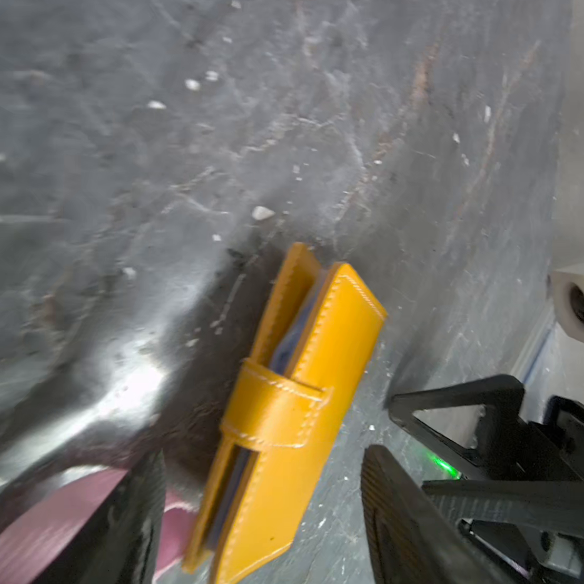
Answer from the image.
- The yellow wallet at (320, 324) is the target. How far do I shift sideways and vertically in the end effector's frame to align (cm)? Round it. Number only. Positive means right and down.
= 2, -2
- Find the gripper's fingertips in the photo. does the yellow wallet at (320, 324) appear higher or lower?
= higher
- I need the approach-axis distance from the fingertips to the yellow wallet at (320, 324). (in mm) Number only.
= 35
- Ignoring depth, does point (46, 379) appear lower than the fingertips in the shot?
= no
